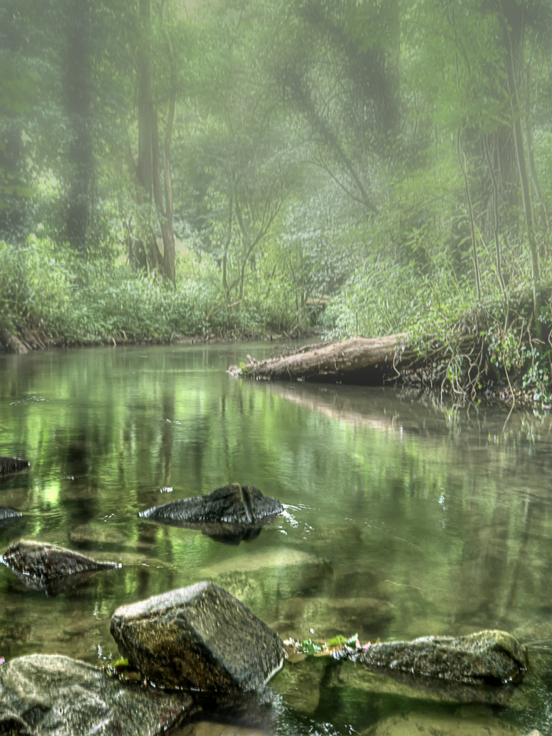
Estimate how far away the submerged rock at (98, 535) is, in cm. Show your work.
Edges: (68, 537), (127, 538)
Real size ≈ 30.1 cm
Size in pixels = √((127 − 68)² + (538 − 537)²) = 59 px
Focal length ≈ 670 px
Distance from the camera = focal length × real size ÷ size in pixels = 670 × 30.1 ÷ 59 = 341.8 cm
